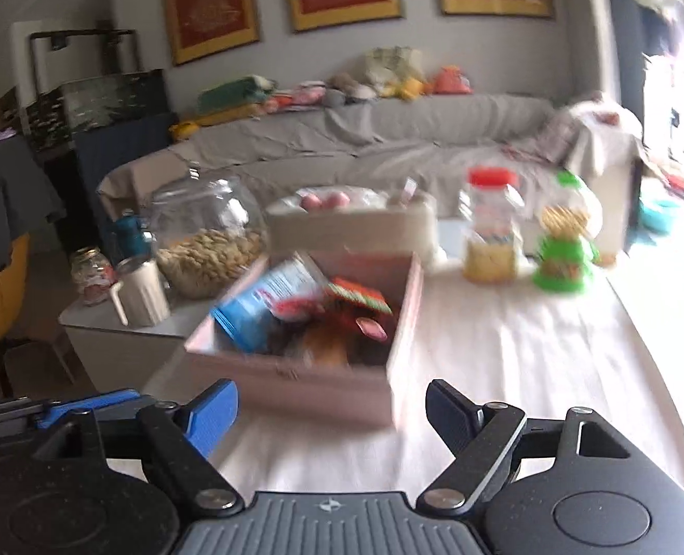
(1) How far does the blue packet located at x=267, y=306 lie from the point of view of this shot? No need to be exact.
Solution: 41 centimeters
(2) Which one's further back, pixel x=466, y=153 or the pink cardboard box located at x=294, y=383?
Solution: Pixel x=466, y=153
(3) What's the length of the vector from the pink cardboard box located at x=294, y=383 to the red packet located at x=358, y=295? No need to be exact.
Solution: 10 centimeters
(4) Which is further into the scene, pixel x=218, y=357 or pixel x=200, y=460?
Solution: Pixel x=218, y=357
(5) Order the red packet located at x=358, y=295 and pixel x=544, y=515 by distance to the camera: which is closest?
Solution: Pixel x=544, y=515
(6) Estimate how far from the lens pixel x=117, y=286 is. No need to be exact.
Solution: 69 centimeters
